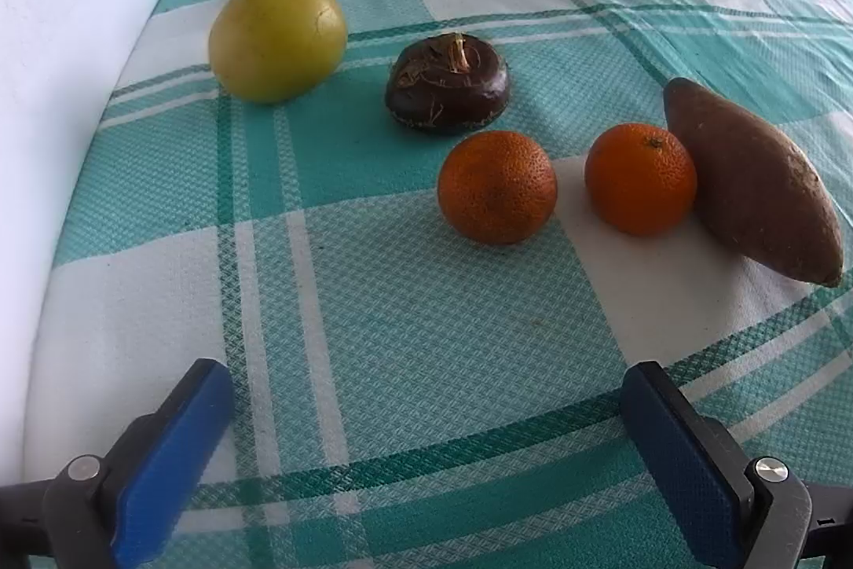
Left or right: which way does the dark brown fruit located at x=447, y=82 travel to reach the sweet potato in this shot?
Right
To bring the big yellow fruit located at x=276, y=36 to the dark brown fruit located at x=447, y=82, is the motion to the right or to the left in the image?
Right
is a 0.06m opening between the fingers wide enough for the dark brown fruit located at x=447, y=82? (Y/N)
Y
